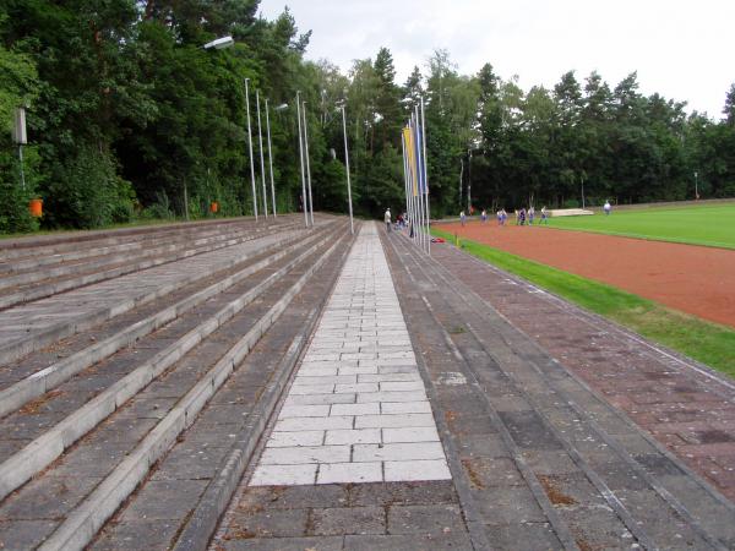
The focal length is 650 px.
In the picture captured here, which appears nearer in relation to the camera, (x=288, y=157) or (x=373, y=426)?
(x=373, y=426)

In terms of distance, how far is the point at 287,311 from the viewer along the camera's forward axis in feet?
32.3

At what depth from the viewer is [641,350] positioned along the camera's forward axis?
812 centimetres

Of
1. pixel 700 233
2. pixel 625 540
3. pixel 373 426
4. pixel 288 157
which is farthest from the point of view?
pixel 288 157

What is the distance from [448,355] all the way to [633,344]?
2788 millimetres

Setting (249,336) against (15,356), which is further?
(249,336)

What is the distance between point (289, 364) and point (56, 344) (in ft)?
7.21

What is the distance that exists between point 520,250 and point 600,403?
23.9 meters

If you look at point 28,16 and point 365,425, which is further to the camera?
point 28,16

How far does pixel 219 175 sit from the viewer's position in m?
45.1

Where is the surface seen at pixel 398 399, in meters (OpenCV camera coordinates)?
(0.28, 1.10, 5.72)

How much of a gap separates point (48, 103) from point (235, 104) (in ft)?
65.9

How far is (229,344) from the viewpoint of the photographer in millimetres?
6793

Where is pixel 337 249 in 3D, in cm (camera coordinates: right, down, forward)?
(-110, -97, 2384)

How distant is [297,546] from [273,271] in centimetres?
1003

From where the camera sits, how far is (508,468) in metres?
4.21

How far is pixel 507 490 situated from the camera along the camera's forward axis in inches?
154

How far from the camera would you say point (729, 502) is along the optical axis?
373 centimetres

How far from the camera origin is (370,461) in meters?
4.38

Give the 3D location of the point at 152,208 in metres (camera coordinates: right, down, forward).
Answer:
(-10.56, -3.28, 31.83)

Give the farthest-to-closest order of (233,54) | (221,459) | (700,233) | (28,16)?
(233,54) > (700,233) > (28,16) > (221,459)

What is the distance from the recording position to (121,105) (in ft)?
84.4

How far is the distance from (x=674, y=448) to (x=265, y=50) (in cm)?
5172
